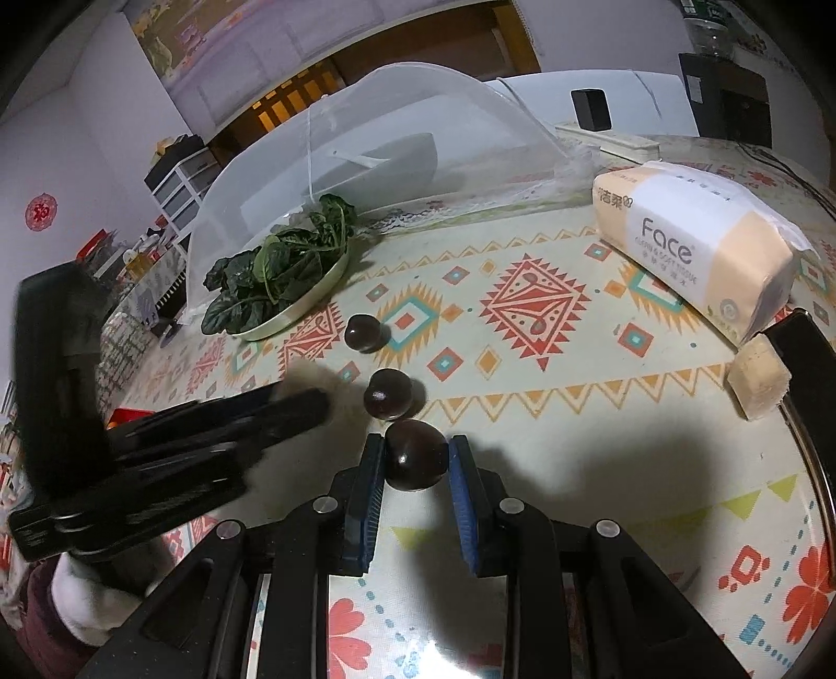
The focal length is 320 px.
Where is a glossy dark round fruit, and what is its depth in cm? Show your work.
Location: (416, 453)
Edge pixels: (416, 491), (417, 420)
Span in the image = √((417 - 416)² + (491 - 420)²) = 71 px
Real span ≈ 2.8 cm
Distance from the camera = focal length · real span / span in the image = 320 · 2.8 / 71 = 12.6 cm
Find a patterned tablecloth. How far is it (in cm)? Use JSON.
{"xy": [575, 418], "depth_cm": 13.5}
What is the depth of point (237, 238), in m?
0.48
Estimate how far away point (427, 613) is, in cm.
10.3
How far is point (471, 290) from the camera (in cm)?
22.5
